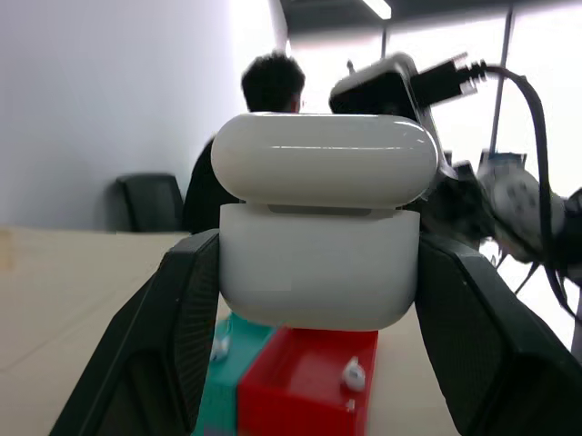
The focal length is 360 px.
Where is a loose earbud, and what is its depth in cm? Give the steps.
Position in the image: (354, 371)
Edge pixels: (342, 374), (365, 374)
Size in pixels = 365 - 342 = 23 px
Actual size ≈ 1.7 cm
Depth = focal length × actual size / size in pixels = 360 × 1.7 / 23 = 26.6 cm
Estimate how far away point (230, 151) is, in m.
0.082
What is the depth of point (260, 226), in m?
0.089
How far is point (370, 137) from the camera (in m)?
0.080
